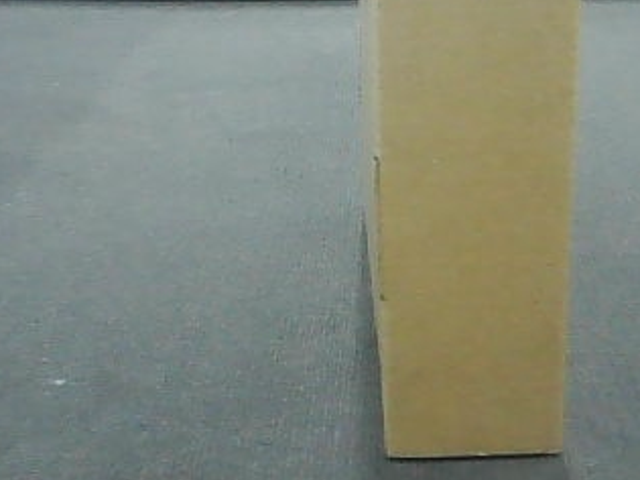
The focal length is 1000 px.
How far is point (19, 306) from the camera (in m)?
0.433
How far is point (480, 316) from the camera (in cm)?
28.9
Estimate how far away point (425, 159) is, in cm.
27.2
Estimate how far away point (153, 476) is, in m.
0.314
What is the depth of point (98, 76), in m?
0.802
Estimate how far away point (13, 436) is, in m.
0.338
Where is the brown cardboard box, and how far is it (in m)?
(472, 1), 0.256 m
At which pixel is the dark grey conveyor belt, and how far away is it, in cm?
(49, 330), 40.7 cm
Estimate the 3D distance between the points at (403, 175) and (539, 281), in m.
0.050
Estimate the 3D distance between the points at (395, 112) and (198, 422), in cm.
13.8
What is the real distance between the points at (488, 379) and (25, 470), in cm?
15.0
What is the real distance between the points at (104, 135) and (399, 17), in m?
0.445
